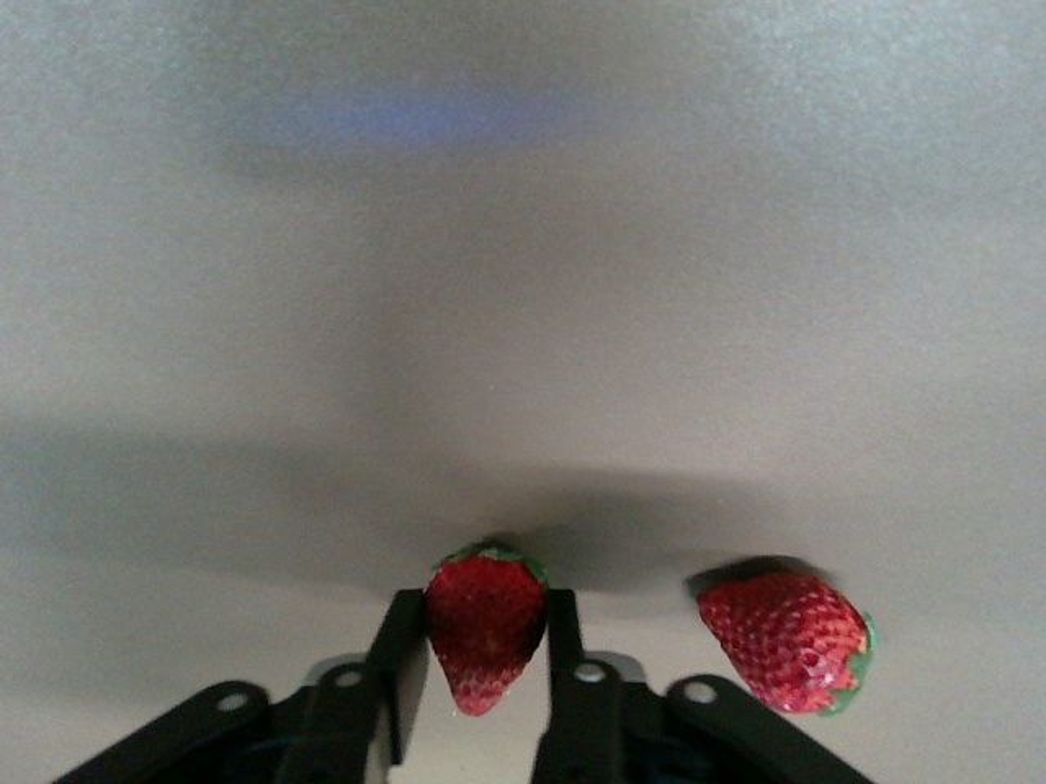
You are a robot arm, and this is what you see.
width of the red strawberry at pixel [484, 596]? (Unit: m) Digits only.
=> 0.028
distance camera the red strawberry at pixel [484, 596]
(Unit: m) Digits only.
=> 0.145
